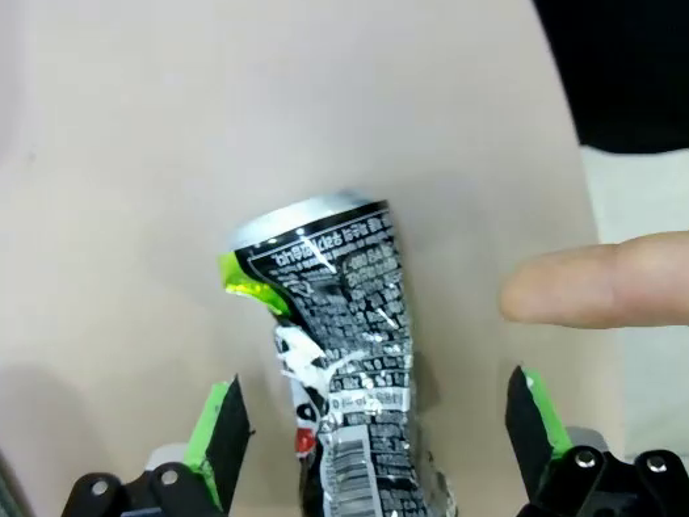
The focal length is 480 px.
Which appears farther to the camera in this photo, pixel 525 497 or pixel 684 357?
pixel 684 357

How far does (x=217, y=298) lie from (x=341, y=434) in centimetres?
6.8

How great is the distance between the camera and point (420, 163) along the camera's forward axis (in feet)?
0.52

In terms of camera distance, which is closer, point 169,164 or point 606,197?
point 169,164

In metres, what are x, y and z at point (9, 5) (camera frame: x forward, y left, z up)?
(0.158, 0.153, 0.116)

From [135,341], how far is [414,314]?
0.10 m

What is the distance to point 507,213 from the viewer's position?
0.525 ft

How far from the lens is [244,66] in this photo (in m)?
0.16

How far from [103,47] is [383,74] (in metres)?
0.11

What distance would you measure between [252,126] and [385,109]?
0.151 feet

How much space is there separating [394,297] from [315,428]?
4.4 centimetres

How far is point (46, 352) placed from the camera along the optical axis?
164 mm

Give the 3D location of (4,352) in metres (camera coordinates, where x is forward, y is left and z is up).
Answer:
(0.165, 0.144, -0.039)

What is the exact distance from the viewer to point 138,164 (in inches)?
6.33

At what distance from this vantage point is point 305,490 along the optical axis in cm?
12.7

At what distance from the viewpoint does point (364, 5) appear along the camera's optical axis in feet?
0.52

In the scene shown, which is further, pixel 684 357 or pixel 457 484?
pixel 684 357

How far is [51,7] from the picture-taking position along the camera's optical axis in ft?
0.52

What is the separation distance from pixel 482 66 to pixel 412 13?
0.104 ft

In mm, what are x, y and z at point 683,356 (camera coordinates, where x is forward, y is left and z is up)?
(1095, -955, -274)

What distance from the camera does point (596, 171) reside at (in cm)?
106.9
